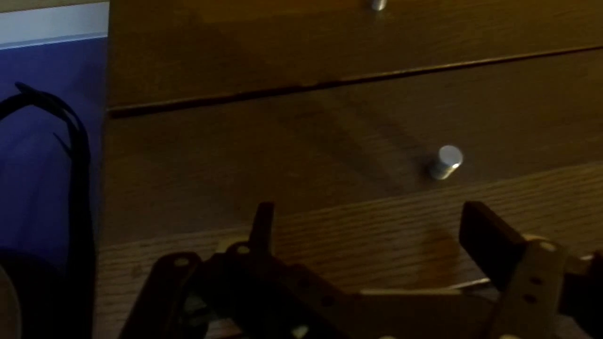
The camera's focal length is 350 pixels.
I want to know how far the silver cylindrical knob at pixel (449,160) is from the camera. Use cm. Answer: 16.4 centimetres
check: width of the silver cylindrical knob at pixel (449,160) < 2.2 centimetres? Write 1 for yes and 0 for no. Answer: 1
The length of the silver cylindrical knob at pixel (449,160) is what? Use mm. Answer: 19 millimetres
